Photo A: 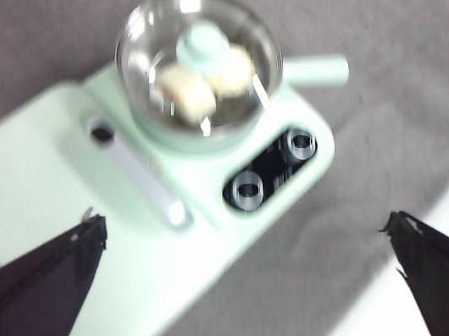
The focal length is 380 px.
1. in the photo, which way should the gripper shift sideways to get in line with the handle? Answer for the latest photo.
right
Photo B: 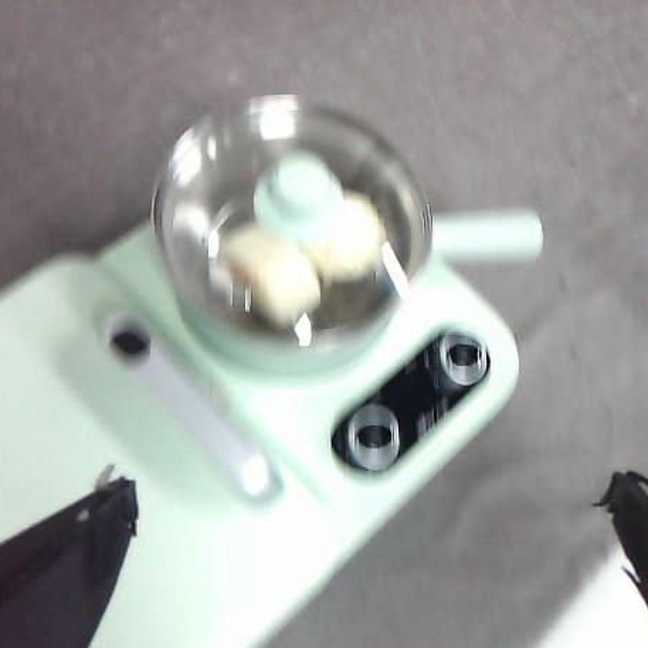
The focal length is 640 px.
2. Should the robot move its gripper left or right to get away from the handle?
left
